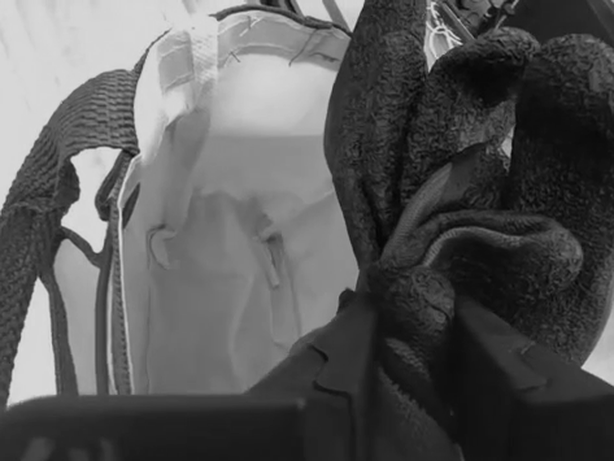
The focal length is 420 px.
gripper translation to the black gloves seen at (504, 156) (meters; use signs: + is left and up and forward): [-0.02, 0.04, 0.01]
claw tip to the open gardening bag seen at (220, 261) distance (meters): 0.16
